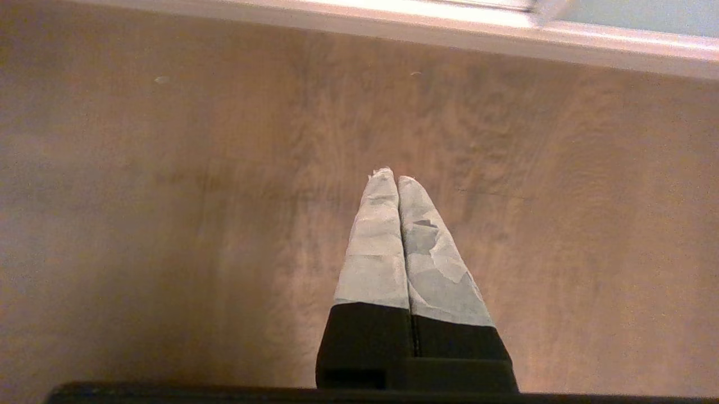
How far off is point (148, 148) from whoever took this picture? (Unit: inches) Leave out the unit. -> 22.8
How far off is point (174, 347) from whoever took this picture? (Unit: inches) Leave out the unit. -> 22.8
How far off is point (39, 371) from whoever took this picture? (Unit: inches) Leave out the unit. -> 23.0
